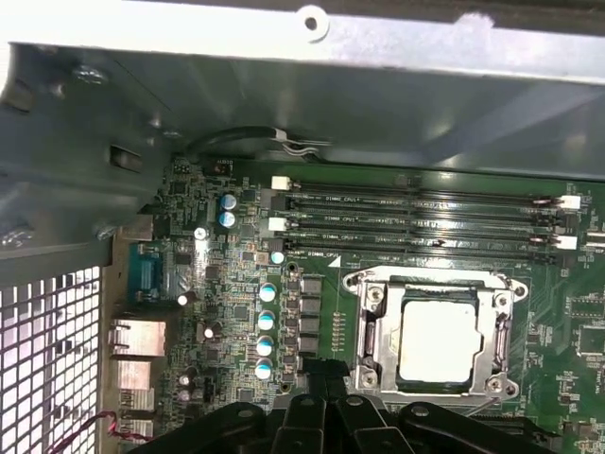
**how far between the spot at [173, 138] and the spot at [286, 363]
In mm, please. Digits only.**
131

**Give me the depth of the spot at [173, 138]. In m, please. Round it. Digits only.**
0.15

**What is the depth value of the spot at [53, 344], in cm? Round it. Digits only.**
13

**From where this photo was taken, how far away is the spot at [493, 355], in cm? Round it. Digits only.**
20

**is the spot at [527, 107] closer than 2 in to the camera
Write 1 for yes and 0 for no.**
0

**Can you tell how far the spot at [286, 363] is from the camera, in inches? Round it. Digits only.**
8

